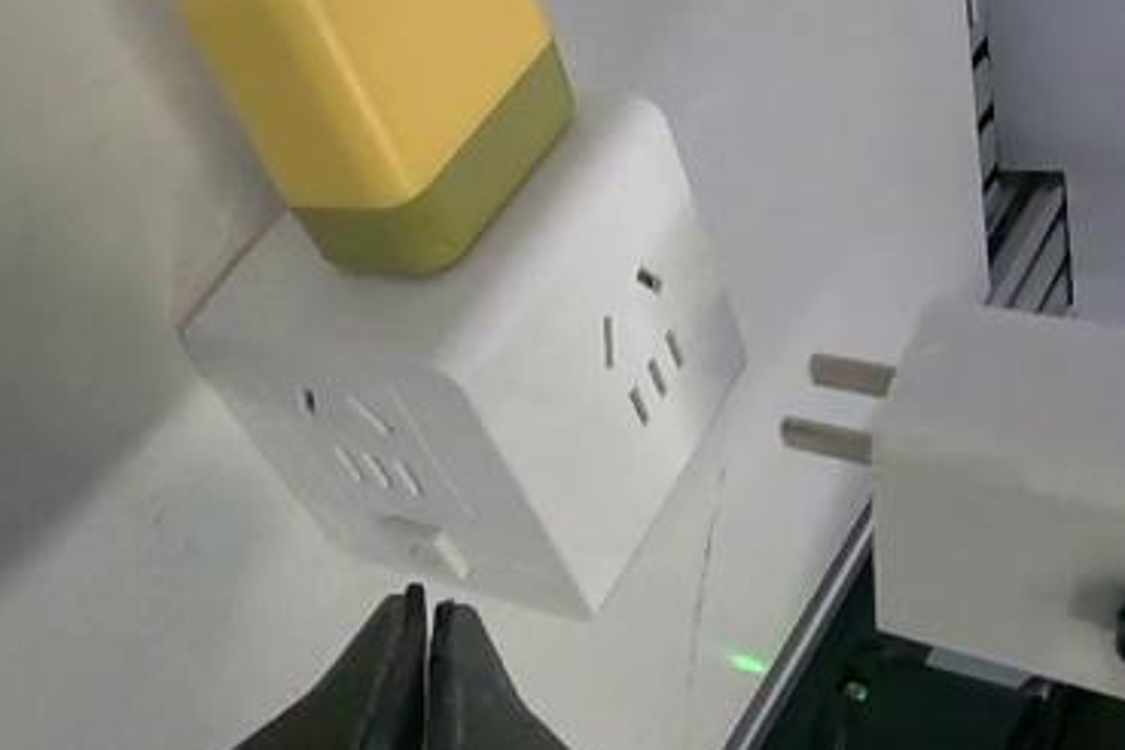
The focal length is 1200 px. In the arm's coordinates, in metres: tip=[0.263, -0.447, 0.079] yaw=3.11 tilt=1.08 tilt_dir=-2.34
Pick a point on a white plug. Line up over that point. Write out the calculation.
White plug: at (492, 422)
Where the gripper would land: (128, 551)
Gap right in the image ≈ 0.015 m
Gap up in the image ≈ 0.023 m
Image right, in the arm's axes = (cos(yaw), sin(yaw)) = (cos(3.11), sin(3.11)) = (-1.000, 0.032)
Image up, in the arm's axes = (-sin(yaw), cos(yaw)) = (-0.032, -1.000)
Move = gap right × image right + gap up × image up = 0.015 × (-1.000, 0.032) + 0.023 × (-0.032, -1.000) = (-0.016, -0.023) m
New position = tip + move = (0.263, -0.447) + (-0.016, -0.023) = (0.247, -0.470) m
Length of the move = √((-0.016)² + (-0.023)²) = 0.028 m
Lined up to begin with (within 0.02 m)? 0.028 ≥ 0.02, so no
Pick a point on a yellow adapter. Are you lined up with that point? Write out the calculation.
Yellow adapter: at (370, 25)
Where the gripper would land: (128, 551)
Gap right in the image ≈ 0.000 m
Gap up in the image ≈ 0.072 m
Image right, in the arm's axes = (cos(yaw), sin(yaw)) = (cos(3.11), sin(3.11)) = (-1.000, 0.032)
Image up, in the arm's axes = (-sin(yaw), cos(yaw)) = (-0.032, -1.000)
Move = gap right × image right + gap up × image up = 0.000 × (-1.000, 0.032) + 0.072 × (-0.032, -1.000) = (-0.002, -0.072) m
New position = tip + move = (0.263, -0.447) + (-0.002, -0.072) = (0.261, -0.519) m
Length of the move = √((-0.002)² + (-0.072)²) = 0.072 m
Lined up (within 0.02 m)? 0.072 ≥ 0.02, so no
